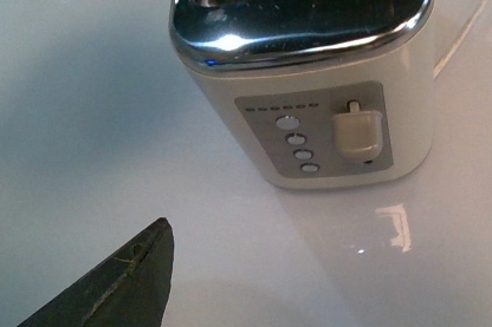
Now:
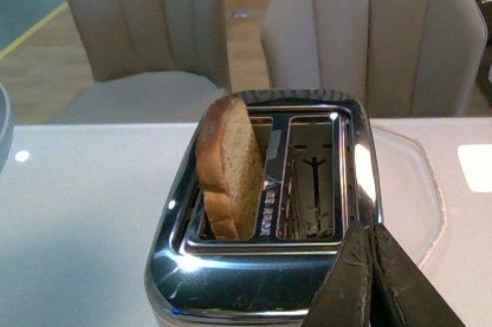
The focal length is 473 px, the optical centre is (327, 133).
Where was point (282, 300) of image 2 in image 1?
[319, 35]
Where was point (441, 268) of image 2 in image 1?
out of view
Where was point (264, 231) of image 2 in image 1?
out of view
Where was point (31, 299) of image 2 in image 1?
[90, 98]
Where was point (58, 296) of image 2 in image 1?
[114, 93]
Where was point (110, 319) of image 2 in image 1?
[166, 107]
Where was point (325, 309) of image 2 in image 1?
on the gripper
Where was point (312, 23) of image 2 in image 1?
out of view
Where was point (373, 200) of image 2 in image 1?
out of view
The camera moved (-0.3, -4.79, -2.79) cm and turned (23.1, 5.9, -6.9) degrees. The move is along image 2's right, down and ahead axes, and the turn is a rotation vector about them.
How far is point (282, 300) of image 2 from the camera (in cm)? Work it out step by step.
In image 1: (319, 35)
Lens distortion: small
Without the rotation = (319, 35) rotated by (-23.1, -5.9, 6.9) degrees = (270, 225)
Shift in y = 225 - 300 = -75 px
Pixels from centre = 225 - 133 = 92 px
Depth = (focal length × move down - pixels from centre × move ahead) / shift = (473 × (-4.79) - 92 × (-2.79)) / (-75) = (-2265.67 - (-256.68)) / (-75) = -2008.99 / (-75) = 26.8 cm
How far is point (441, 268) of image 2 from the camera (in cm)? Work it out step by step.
In image 1: out of view, so can't triangulate
Estimated depth ≈ 50.9 cm
